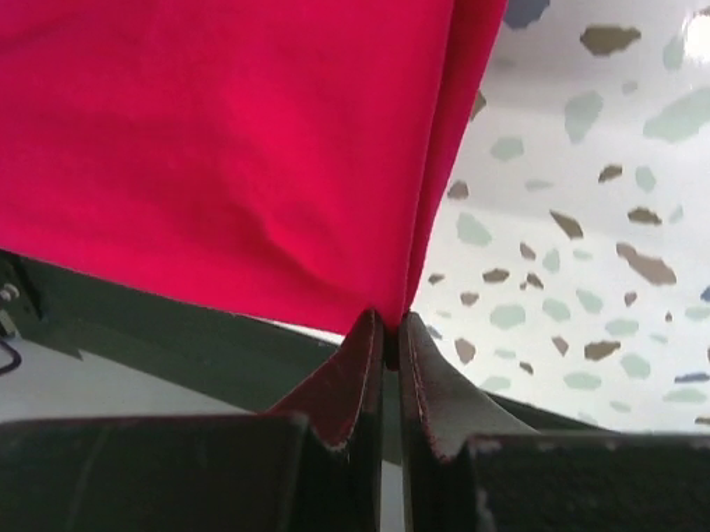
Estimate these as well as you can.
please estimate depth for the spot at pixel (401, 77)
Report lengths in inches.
6.6 in
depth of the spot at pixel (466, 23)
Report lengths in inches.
6.4 in
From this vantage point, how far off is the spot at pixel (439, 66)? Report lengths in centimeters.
16.2 cm
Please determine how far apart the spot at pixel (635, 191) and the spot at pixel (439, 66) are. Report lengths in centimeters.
10.7 cm
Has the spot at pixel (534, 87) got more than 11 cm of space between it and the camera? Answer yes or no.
yes
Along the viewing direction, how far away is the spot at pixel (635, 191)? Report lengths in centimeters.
21.4 cm
